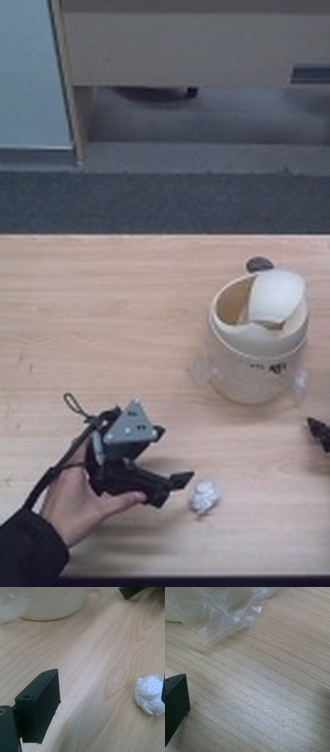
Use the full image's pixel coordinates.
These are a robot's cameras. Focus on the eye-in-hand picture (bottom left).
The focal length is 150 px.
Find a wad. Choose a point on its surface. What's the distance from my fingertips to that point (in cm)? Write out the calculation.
Where the fingertips would meet: at (108, 679), depth ≈ 11.4 cm
Wad: at (150, 693), depth ≈ 13.6 cm
Forward = object depth − fingertip depth = 13.6 − 11.4 = 2.2 cm
Right of the fingertips ≈ 4.0 cm
Down from the fingertips ≈ 1.5 cm
Straight-line distance = √(forward² + right² + down²) = √(2.2² + 4.0² + 1.5²) = 4.8 cm
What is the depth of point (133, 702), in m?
0.153
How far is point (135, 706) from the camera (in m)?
0.151
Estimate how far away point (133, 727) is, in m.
0.139
